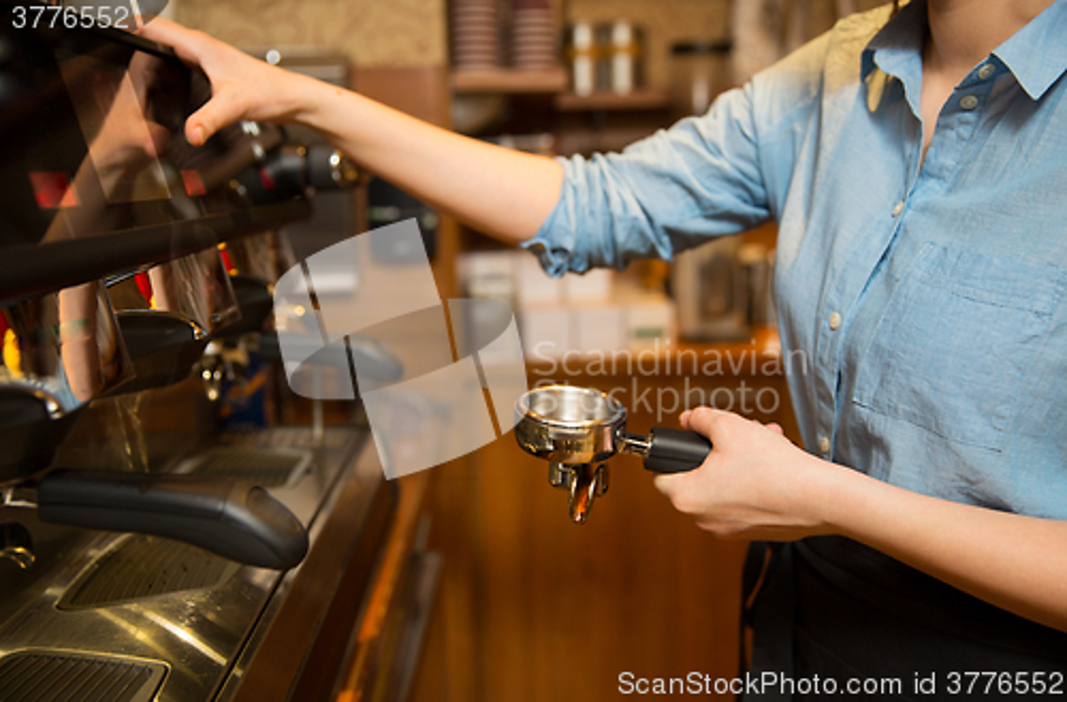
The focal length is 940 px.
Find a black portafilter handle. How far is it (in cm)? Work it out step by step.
Position in the image: (178, 513)
Endpoints: (39, 487), (306, 536)
Apparent size = √((306 − 39)² + (536 − 487)²) = 271 px
Actual size ≈ 12.5 cm
Depth = focal length × actual size ÷ apparent size = 940 × 12.5 ÷ 271 = 43.4 cm
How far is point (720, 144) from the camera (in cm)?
64.7
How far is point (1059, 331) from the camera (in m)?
0.46
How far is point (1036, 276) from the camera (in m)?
0.47
